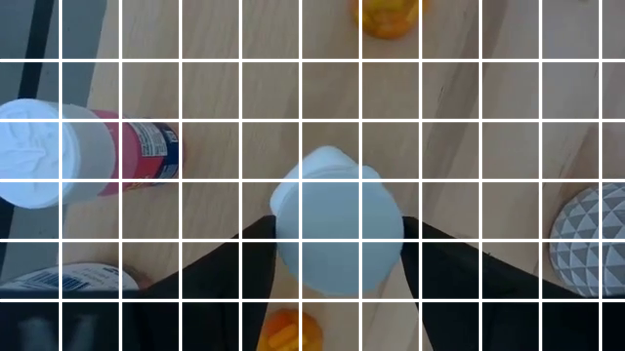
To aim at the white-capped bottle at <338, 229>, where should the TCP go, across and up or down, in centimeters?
left by 0.3 cm, then up by 0.9 cm
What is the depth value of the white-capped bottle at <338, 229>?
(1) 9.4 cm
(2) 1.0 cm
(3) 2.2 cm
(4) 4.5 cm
1
